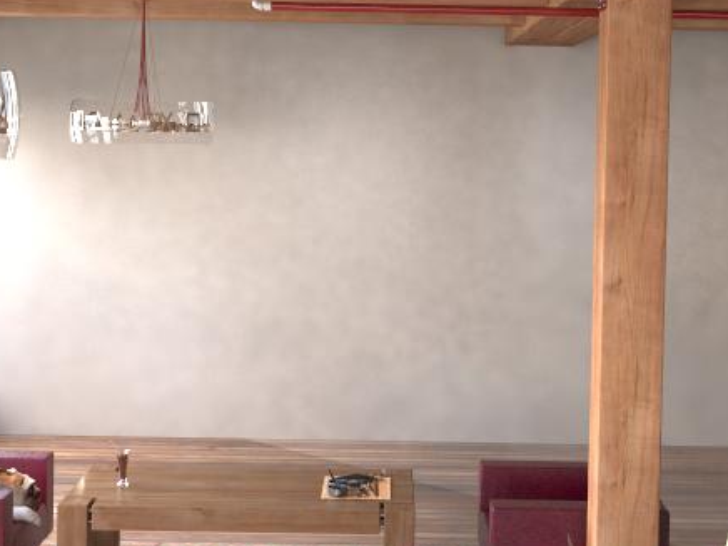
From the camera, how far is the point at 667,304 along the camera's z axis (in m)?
11.5

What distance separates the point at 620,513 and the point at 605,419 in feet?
1.44

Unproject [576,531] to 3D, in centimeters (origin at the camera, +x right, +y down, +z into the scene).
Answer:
(103, 125, 722)

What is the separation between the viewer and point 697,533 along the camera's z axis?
9.05 m

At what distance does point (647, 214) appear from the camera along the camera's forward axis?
22.1 feet

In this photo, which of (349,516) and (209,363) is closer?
(349,516)

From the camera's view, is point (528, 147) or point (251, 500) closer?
point (251, 500)

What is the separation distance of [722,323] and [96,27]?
5350 mm

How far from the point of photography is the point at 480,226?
11420 millimetres

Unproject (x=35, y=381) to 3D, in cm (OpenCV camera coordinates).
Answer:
(-253, 83, 1160)

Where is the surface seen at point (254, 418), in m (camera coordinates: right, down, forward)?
(-0.85, 1.12, 11.60)

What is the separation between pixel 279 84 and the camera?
37.2 ft

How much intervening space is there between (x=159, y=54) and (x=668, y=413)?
4824mm

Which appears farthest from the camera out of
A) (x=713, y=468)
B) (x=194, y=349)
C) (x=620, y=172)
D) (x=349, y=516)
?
(x=194, y=349)

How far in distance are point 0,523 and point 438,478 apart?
12.6 ft

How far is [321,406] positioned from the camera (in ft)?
38.0

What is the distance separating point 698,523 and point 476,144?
351cm

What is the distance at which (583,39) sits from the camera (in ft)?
33.9

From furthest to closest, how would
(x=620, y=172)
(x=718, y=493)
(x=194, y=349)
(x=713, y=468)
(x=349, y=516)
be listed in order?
1. (x=194, y=349)
2. (x=713, y=468)
3. (x=718, y=493)
4. (x=349, y=516)
5. (x=620, y=172)

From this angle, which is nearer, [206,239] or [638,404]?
[638,404]

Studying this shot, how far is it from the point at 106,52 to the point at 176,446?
10.0ft

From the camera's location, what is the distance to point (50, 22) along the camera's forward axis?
37.2ft

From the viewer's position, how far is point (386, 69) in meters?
11.3
